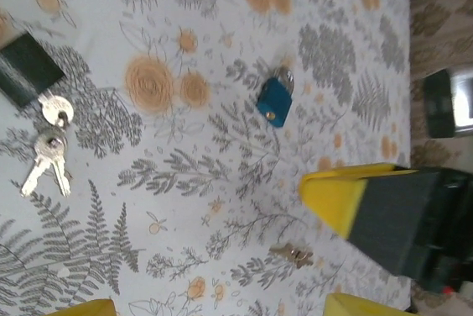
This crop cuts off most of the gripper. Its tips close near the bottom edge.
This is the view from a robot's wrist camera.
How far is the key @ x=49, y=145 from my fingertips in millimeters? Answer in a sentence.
The Euclidean distance from the gripper fingertips to the key @ x=49, y=145 is 149 millimetres.
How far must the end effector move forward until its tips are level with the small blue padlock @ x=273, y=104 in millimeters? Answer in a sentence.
Ignoring sideways offset, the small blue padlock @ x=273, y=104 is ahead of the fingertips along the gripper's axis by 254 millimetres.
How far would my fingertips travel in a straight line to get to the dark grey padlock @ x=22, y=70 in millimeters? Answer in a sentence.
The distance from the fingertips to the dark grey padlock @ x=22, y=70 is 161 millimetres.
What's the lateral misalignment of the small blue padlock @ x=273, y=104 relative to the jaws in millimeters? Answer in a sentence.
Measured sideways from the fingers, the position of the small blue padlock @ x=273, y=104 is 55 millimetres to the right.
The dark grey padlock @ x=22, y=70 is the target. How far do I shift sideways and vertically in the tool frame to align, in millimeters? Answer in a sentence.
Aligning the claw with the dark grey padlock @ x=22, y=70 in the tool frame takes 103 millimetres to the left and 56 millimetres up.
